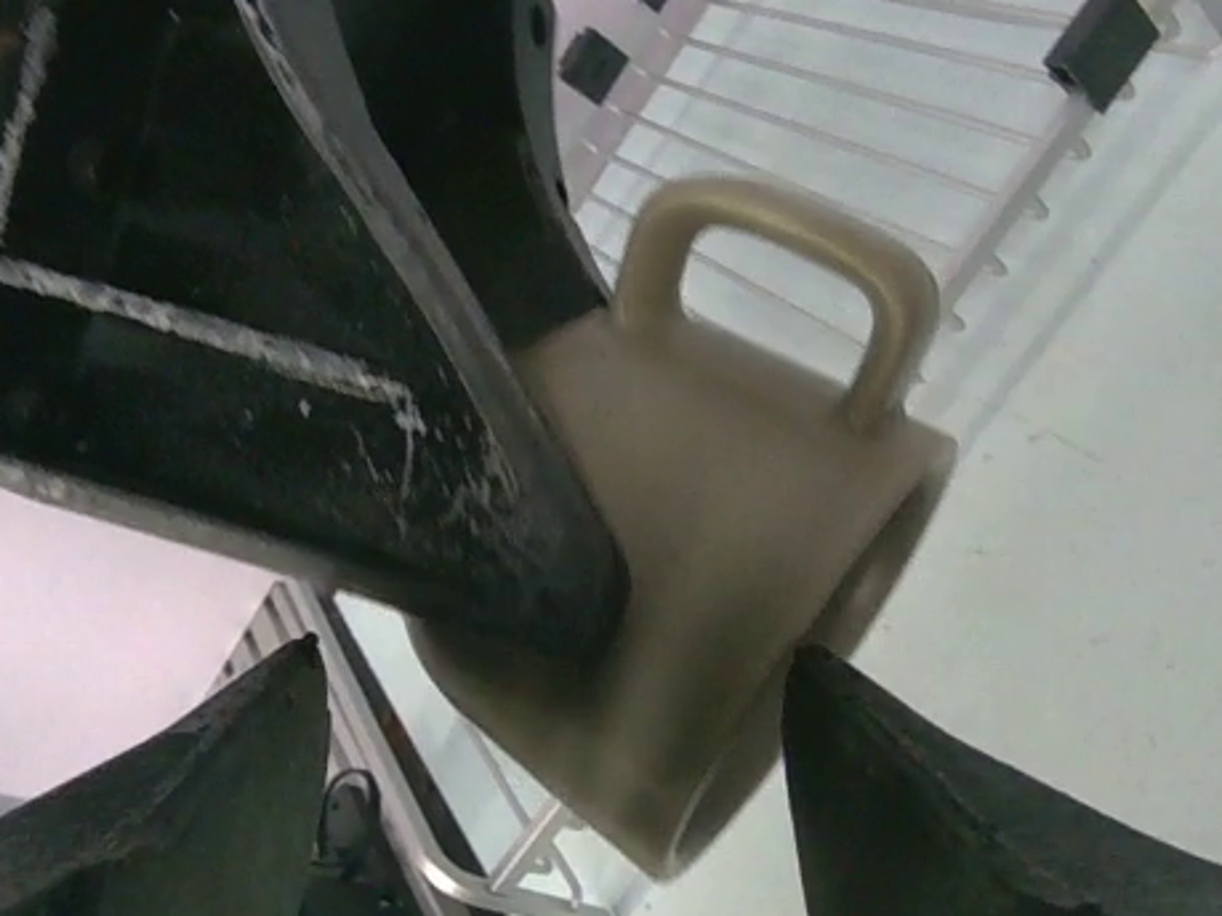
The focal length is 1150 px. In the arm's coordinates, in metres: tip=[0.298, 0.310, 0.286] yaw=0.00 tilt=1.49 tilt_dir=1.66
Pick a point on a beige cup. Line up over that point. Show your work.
Beige cup: pixel (765, 472)
Going straight down, the gripper lands at: (553, 663)
Error right in the picture: about 0.041 m
Error up in the picture: about 0.006 m
Picture right, in the arm's axes = (cos(yaw), sin(yaw)) = (cos(0.00), sin(0.00)) = (1.000, 0.000)
Picture up, in the arm's axes = (-sin(yaw), cos(yaw)) = (0.000, 1.000)
Move = error right * picture right + error up * picture up = 0.041 * (1.000, 0.000) + 0.006 * (0.000, 1.000) = (0.041, 0.006) m
Goal = tip + move = (0.298, 0.310) + (0.041, 0.006) = (0.339, 0.316) m
Length of the move = sqrt(0.041^2 + 0.006^2) = 0.041 m
Lined up before moving (within 0.02 m)? 0.041 >= 0.02, so no
